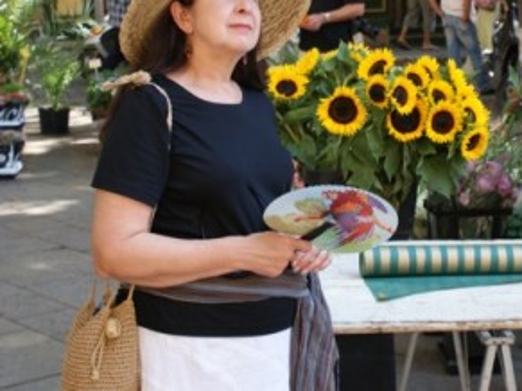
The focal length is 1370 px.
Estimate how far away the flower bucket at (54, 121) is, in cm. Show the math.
Opposite edges: (39, 121), (68, 121)
Physical size ≈ 24.3 cm
Size in pixels = 68 - 39 = 29 px
Distance from the camera = focal length · physical size / size in pixels = 1370 · 24.3 / 29 = 1148.0 cm
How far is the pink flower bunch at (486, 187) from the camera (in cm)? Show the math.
Opposite edges: (458, 190), (516, 190)
Physical size ≈ 21.9 cm
Size in pixels = 516 - 458 = 58 px
Distance from the camera = focal length · physical size / size in pixels = 1370 · 21.9 / 58 = 517.3 cm
